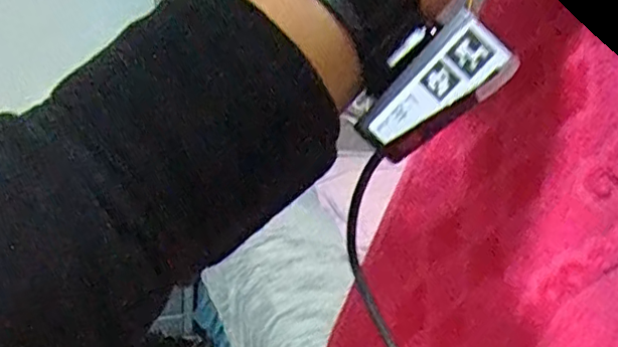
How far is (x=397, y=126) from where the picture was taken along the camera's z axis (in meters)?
0.266

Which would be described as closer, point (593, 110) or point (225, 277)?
point (593, 110)

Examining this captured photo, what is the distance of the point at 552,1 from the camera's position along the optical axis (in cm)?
35.9

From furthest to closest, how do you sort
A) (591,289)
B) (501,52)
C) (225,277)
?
(225,277), (591,289), (501,52)

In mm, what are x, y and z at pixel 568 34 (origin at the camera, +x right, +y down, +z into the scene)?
(151, -81, 360)

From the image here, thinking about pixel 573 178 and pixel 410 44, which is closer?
pixel 410 44

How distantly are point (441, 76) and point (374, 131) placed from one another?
0.036m

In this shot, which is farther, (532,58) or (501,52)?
(532,58)

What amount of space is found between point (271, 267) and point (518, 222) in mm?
640

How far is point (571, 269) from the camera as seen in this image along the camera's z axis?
360 millimetres

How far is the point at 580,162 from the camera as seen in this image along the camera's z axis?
1.189 ft

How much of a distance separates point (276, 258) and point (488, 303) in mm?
627

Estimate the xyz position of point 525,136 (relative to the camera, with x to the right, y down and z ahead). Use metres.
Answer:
(0.133, -0.023, 0.379)

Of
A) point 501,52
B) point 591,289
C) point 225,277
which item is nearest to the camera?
point 501,52

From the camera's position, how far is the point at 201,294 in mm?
1134

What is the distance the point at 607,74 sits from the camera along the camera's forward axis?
352 millimetres

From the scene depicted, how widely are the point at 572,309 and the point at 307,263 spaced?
0.639 m

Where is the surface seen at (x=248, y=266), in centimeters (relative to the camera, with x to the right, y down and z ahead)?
(-9.9, 15.1, 99.5)

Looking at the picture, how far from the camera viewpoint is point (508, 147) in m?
0.384

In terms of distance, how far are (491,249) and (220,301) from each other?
2.333 feet

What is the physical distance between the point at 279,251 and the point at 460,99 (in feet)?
2.498

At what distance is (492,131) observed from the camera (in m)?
0.387

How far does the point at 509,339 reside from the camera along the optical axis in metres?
0.381
